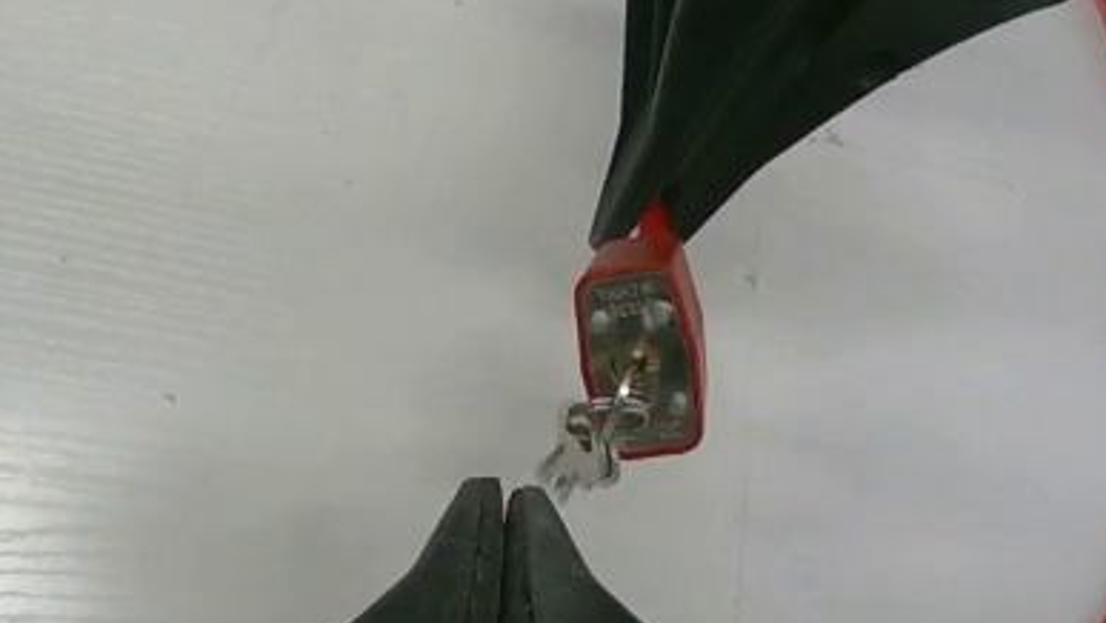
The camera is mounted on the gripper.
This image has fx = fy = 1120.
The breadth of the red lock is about two centimetres.
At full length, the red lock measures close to four centimetres.
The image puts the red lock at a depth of nineteen centimetres.
